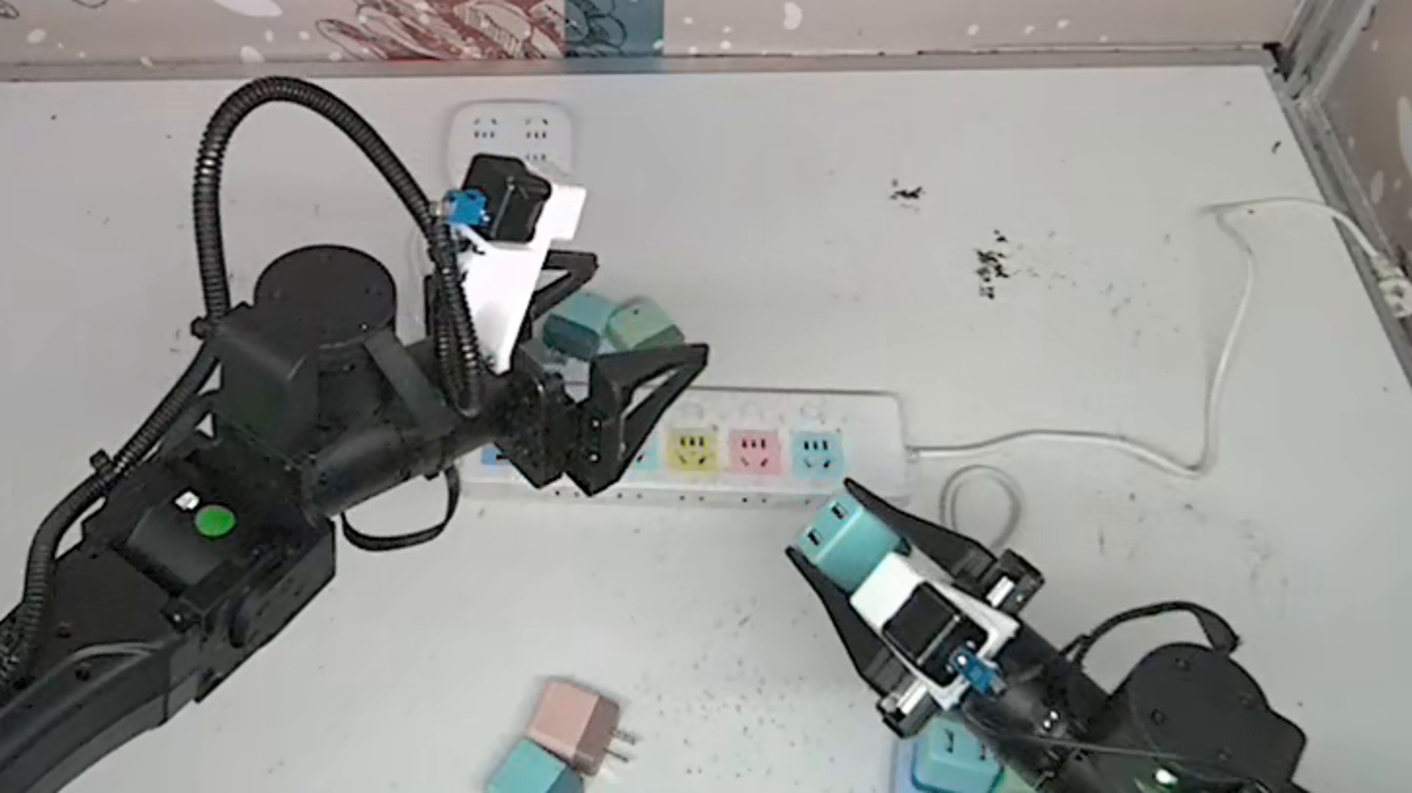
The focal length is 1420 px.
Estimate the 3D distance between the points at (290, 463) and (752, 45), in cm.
78.5
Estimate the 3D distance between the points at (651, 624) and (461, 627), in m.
0.122
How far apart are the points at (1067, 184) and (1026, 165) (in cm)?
3.5
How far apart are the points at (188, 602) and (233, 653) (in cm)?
4.4
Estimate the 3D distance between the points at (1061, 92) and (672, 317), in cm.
42.9
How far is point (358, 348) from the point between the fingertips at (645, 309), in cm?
20.5
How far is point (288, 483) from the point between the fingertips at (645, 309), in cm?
21.8
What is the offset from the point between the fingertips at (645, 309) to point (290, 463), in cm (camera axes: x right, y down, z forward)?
-15.1, 4.8, -15.4
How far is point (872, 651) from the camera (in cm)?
67.3
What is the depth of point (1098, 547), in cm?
94.6
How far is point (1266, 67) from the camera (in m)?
1.248
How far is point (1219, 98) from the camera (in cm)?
121.1
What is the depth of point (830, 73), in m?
1.255
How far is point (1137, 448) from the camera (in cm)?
96.7
